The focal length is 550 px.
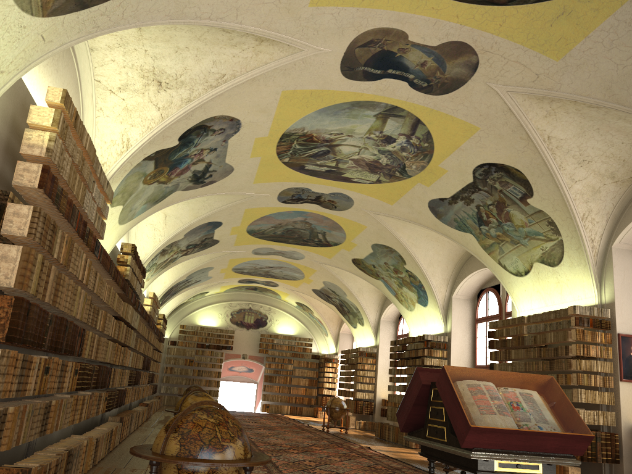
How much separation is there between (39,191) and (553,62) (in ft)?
26.4

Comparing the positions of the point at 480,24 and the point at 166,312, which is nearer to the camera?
the point at 480,24

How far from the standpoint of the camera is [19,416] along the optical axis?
636cm

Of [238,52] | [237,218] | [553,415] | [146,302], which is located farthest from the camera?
[146,302]

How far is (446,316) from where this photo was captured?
65.1 feet

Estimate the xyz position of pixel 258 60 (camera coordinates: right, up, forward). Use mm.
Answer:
(-1003, 3265, 9515)

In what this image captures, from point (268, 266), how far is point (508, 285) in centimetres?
1487

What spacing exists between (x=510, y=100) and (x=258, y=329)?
27.6m

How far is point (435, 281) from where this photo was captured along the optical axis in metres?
19.5

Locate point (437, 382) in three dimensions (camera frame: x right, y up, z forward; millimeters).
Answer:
(1245, -1386, 5617)

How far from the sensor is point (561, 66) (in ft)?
29.9

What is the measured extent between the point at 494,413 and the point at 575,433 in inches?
30.1

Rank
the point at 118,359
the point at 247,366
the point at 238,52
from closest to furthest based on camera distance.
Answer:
the point at 238,52
the point at 118,359
the point at 247,366

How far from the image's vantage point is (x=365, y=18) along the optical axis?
8.74 meters

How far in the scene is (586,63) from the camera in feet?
29.1

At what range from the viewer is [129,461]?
10443 millimetres

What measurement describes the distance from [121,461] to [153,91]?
6.91m

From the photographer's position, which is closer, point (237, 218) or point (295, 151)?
point (295, 151)

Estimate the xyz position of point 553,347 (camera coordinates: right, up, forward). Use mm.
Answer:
(5881, -2459, 13561)

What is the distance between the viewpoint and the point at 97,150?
10164mm

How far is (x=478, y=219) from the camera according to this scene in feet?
48.1

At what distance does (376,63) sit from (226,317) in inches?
1078

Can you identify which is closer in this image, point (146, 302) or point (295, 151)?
point (295, 151)
